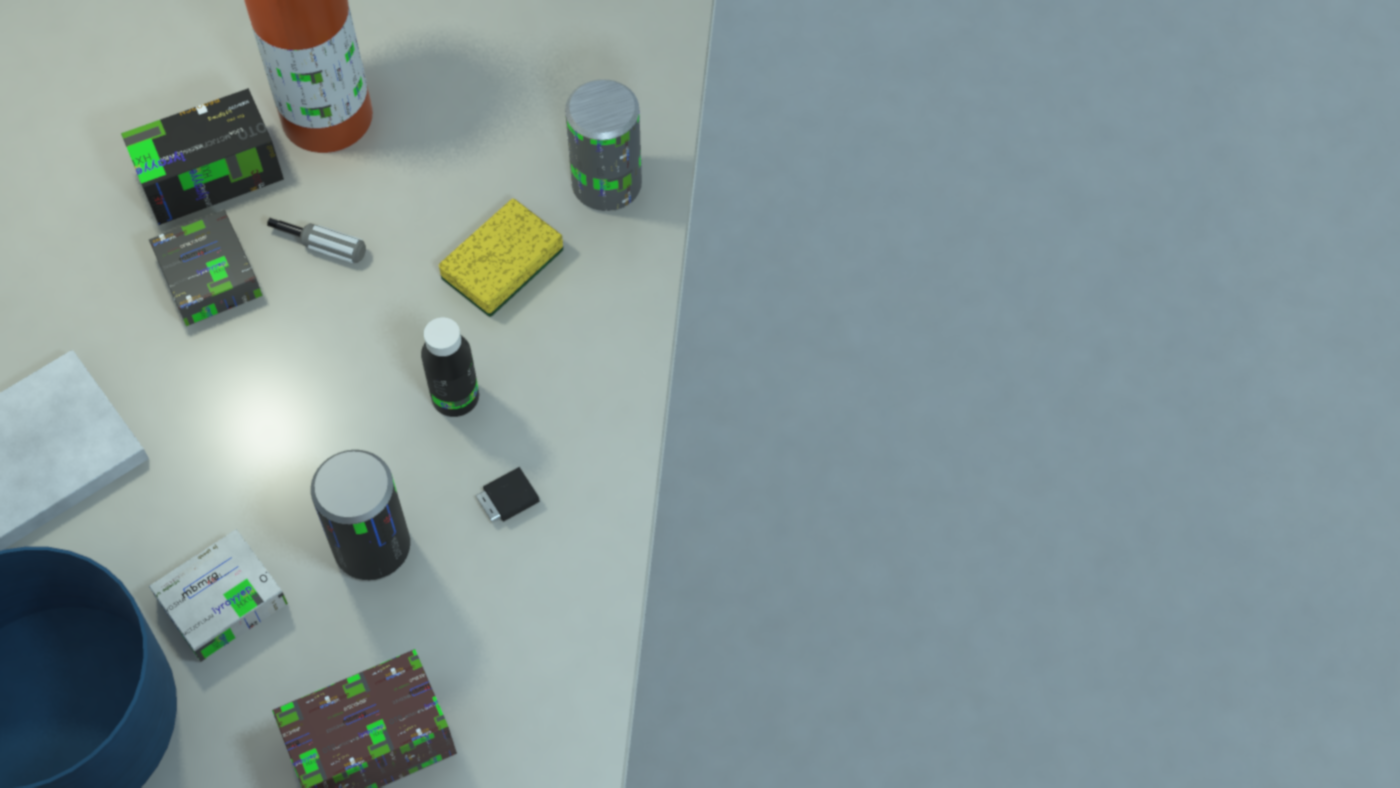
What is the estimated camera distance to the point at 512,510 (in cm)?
170.3

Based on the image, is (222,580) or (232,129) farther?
(232,129)

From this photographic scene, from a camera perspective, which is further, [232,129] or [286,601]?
[232,129]

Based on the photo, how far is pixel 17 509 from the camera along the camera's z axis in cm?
169.1

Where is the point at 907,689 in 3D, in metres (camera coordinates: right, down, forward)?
(0.268, 0.382, 2.579)

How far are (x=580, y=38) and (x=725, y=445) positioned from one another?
35.59 inches

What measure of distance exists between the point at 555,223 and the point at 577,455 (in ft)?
0.798

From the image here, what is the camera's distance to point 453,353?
1.680m

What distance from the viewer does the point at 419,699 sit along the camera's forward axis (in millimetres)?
1565

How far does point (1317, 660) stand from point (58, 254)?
1.661 m

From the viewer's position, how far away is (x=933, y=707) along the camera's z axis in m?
2.567

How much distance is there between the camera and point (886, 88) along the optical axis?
303.9cm

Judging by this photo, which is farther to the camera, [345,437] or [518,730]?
[345,437]

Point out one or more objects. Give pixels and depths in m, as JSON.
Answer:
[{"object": "box", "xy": [366, 728], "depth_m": 1.553}]

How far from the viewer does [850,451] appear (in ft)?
8.999

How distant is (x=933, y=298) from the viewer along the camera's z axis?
2.861 m

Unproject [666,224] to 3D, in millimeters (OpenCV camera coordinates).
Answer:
(-31, -158, 1857)

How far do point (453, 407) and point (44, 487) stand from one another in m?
0.353
